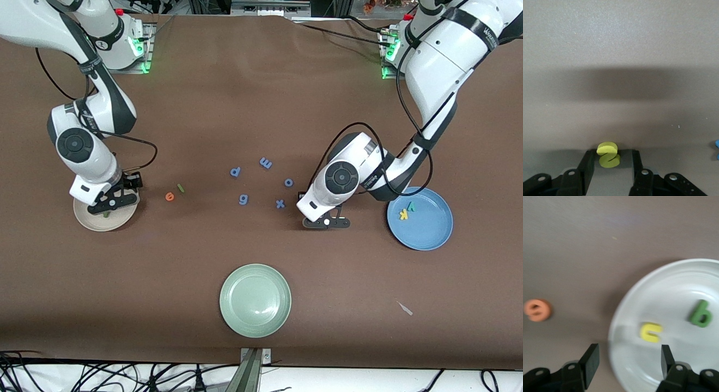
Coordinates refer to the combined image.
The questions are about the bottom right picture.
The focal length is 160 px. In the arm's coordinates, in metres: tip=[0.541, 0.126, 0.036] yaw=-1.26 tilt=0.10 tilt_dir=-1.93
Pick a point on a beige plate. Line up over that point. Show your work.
Beige plate: pixel (631, 298)
Spot straight below the gripper: (630, 337)
Gap right in the image ≈ 0.003 m
Gap up in the image ≈ 0.053 m
Image right, in the arm's axes = (cos(yaw), sin(yaw)) = (cos(-1.26), sin(-1.26)) = (0.306, -0.952)
Image up, in the arm's axes = (-sin(yaw), cos(yaw)) = (0.952, 0.306)
Move = gap right · image right + gap up · image up = 0.003 · (0.306, -0.952) + 0.053 · (0.952, 0.306) = (0.051, 0.013) m
Target = tip + move = (0.541, 0.126) + (0.051, 0.013) = (0.592, 0.139) m
Length of the move = √(0.051² + 0.013²) = 0.053 m
Lined up before the move (within 0.02 m)? 0.053 ≥ 0.02, so no
